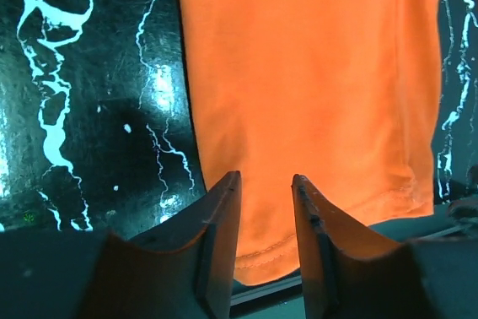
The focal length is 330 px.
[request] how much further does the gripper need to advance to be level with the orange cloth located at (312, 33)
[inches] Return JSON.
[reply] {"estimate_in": 3.4}
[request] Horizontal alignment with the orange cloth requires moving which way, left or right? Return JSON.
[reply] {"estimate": "right"}
